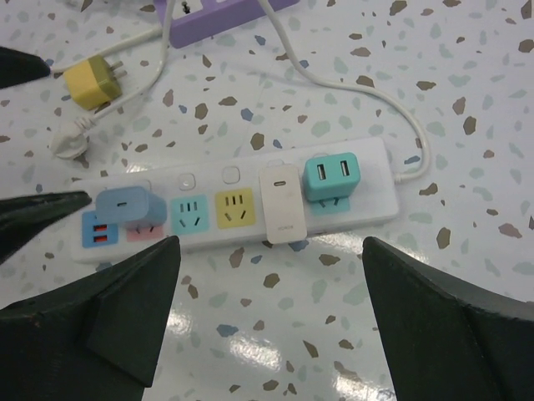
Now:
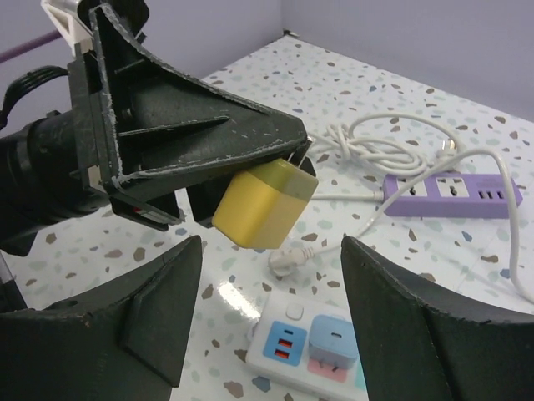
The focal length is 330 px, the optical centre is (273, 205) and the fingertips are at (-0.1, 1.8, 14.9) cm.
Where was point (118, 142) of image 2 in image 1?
out of view
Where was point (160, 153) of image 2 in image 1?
out of view
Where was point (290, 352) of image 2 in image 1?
[107, 234]
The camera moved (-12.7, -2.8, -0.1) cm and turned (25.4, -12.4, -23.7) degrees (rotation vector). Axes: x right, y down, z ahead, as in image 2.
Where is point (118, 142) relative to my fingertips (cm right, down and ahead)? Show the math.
Same point in image 1: out of view, so can't triangulate
Estimated depth ~ 13.6 cm
Right of the camera = (x - centre x) * depth / focal length = (118 - 273) * 13.6 / 330 = -6.4 cm
Down from the camera = (y - centre y) * depth / focal length = (142 - 205) * 13.6 / 330 = -2.6 cm
Offset = (right, down, depth) - fingertips = (-6.4, -2.6, 13.6) - (-0.1, 1.8, 14.9) = (-6.3, -4.4, -1.3) cm
Between the fingers? no
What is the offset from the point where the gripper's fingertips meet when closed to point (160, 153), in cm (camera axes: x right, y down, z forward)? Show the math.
Same point in image 1: out of view, so can't triangulate
Estimated depth ~ 14.8 cm
Right of the camera = (x - centre x) * depth / focal length = (160 - 273) * 14.8 / 330 = -5.1 cm
Down from the camera = (y - centre y) * depth / focal length = (153 - 205) * 14.8 / 330 = -2.3 cm
Offset = (right, down, depth) - fingertips = (-5.1, -2.3, 14.8) - (-0.1, 1.8, 14.9) = (-5.0, -4.1, -0.1) cm
Between the fingers? no
